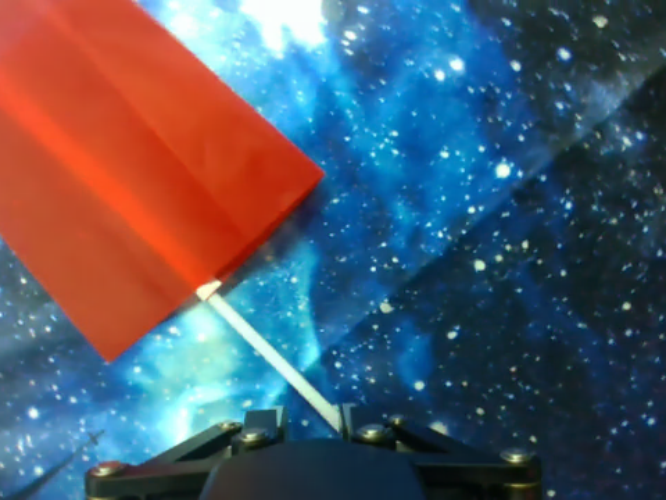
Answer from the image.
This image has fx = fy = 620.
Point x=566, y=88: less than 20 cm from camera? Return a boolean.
False
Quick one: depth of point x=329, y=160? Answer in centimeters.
Roughly 27.7 cm.
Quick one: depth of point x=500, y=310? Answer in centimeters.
Roughly 27.7 cm.
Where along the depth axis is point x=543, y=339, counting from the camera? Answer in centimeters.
Roughly 27.7 cm.
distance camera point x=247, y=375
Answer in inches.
Roughly 10.7 in.
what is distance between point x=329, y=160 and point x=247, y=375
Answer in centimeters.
Roughly 10.1 cm.
